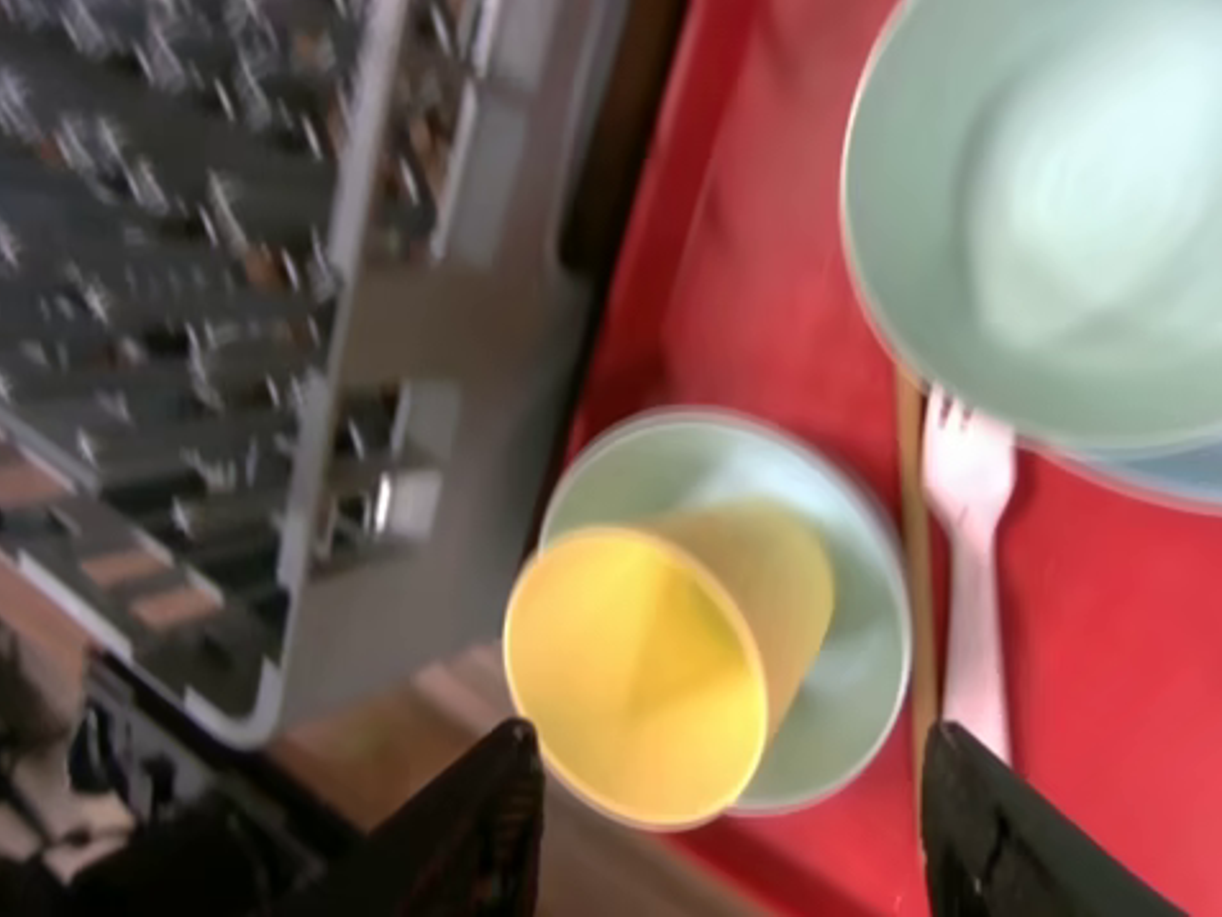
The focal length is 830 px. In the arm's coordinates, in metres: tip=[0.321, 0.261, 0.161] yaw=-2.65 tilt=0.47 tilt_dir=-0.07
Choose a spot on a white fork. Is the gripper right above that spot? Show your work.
White fork: pixel (969, 452)
Where the gripper would land: (952, 479)
Error right in the picture ≈ 0.005 m
Error up in the picture ≈ 0.009 m
Picture right, in the arm's axes = (cos(yaw), sin(yaw)) = (cos(-2.65), sin(-2.65)) = (-0.882, -0.472)
Picture up, in the arm's axes = (-sin(yaw), cos(yaw)) = (0.472, -0.882)
Move = error right × picture right + error up × picture up = 0.005 × (-0.882, -0.472) + 0.009 × (0.472, -0.882) = (0.000, -0.010) m
Goal = tip + move = (0.321, 0.261) + (0.000, -0.010) = (0.321, 0.251) m
Distance to move = √(0.000² + (-0.010)²) = 0.010 m
Lined up (within 0.02 m)? 0.010 < 0.02, so yes
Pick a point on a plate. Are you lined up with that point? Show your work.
Plate: pixel (690, 457)
Where the gripper would land: (952, 479)
Error right in the picture ≈ -0.072 m
Error up in the picture ≈ 0.006 m
Picture right, in the arm's axes = (cos(yaw), sin(yaw)) = (cos(-2.65), sin(-2.65)) = (-0.882, -0.472)
Picture up, in the arm's axes = (-sin(yaw), cos(yaw)) = (0.472, -0.882)
Move = error right × picture right + error up × picture up = -0.072 × (-0.882, -0.472) + 0.006 × (0.472, -0.882) = (0.066, 0.029) m
Goal = tip + move = (0.321, 0.261) + (0.066, 0.029) = (0.387, 0.290) m
Distance to move = √(0.066² + 0.029²) = 0.072 m
Lined up (within 0.02 m)? 0.072 ≥ 0.02, so no
